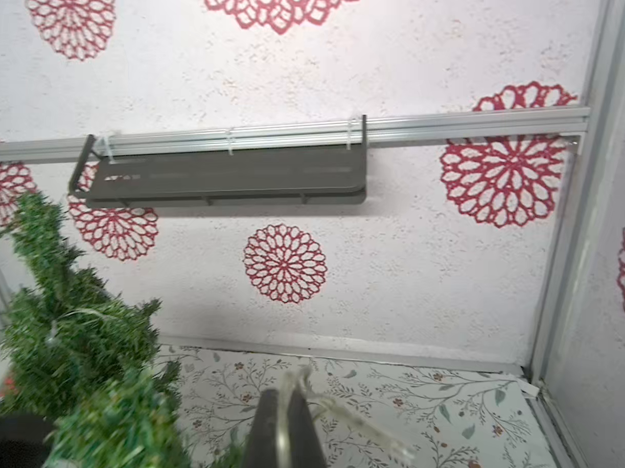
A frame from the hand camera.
Query: camera to the spot at pixel (144,178) longer than camera to the spot at pixel (95,211)? Return a boolean.
Result: False
Query: camera to the spot at pixel (432,308) longer than camera to the spot at pixel (382,163)? Return a boolean.
Result: True
Query: The spot at pixel (275,187) is how far from the camera (centimetres)? Just the number.
Result: 51.9
Query: Give me the depth of the spot at pixel (602,354). Measure in centimetres. Just the number.
Result: 52.8
Query: Camera-to-spot at pixel (517,30) range (centimetres)? Just the number.
Result: 47.2
Query: How far is the spot at pixel (275,187) from the spot at pixel (432,308) (centimetres)? Just the number.
Result: 37.8
Query: In the actual world, the spot at pixel (382,163) is how far from the spot at pixel (517,30) (centimetres)? Just the number.
Result: 23.8
